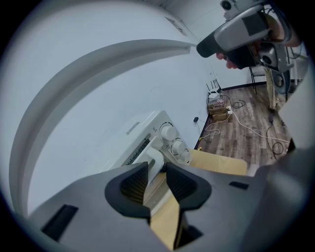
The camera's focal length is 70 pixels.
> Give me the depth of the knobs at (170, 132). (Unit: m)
0.184
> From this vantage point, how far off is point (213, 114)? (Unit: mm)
1266
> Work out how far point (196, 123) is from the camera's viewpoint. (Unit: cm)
109.4
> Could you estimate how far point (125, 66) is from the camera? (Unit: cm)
50.6
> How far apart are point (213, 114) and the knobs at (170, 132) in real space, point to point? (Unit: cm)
154.7
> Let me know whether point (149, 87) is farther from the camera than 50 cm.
Yes.
